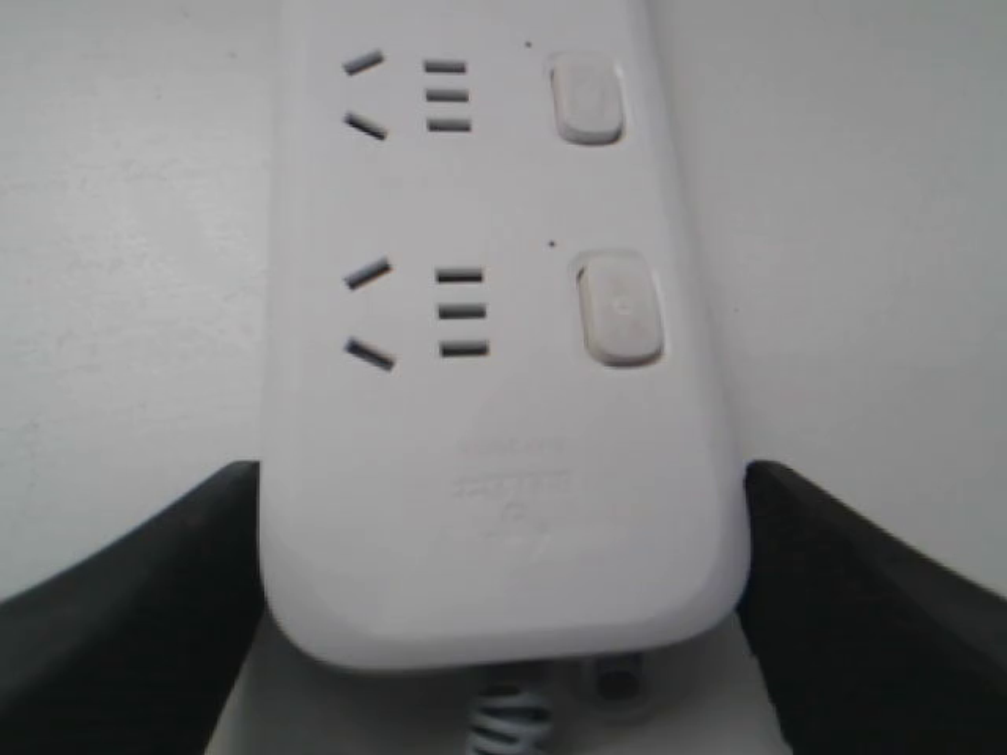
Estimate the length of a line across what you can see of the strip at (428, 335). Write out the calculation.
True size ≈ 7.1 cm
Endpoints: (269, 335), (707, 335)
Size in the image = 707 - 269 = 438 px
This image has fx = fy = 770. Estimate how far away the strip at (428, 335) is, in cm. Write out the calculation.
Distance from the camera = focal length × true size / size in the image = 770 × 7.1 / 438 = 12.5 cm
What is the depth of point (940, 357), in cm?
16.2
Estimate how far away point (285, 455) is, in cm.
11.4
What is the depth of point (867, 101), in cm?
18.5
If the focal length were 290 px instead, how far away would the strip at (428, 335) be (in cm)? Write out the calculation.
Distance from the camera = focal length × true size / size in the image = 290 × 7.1 / 438 = 4.7 cm
